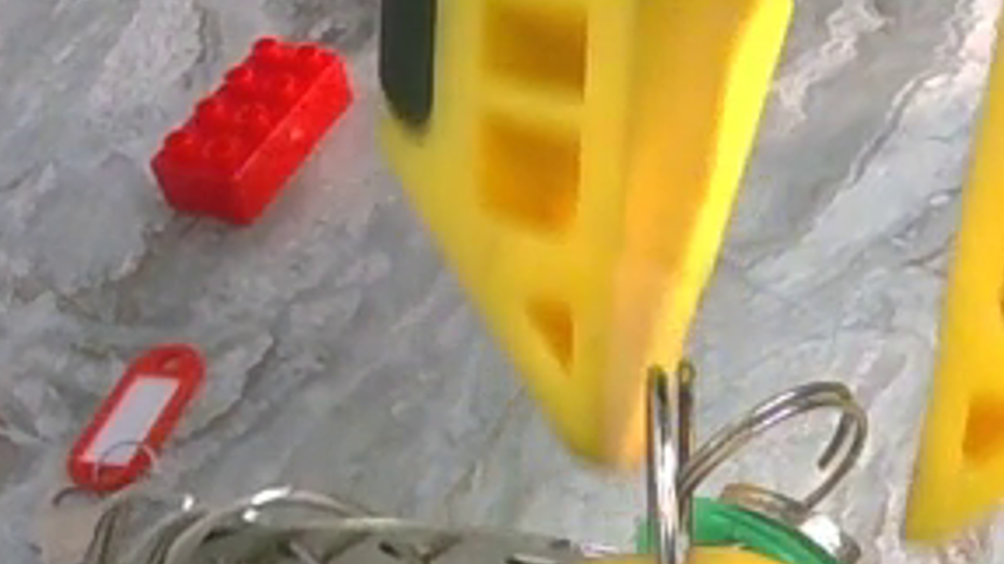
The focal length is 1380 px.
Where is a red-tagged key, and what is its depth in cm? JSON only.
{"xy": [141, 415], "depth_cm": 36.1}
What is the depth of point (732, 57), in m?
0.146
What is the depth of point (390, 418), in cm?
35.4
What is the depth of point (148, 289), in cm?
40.1
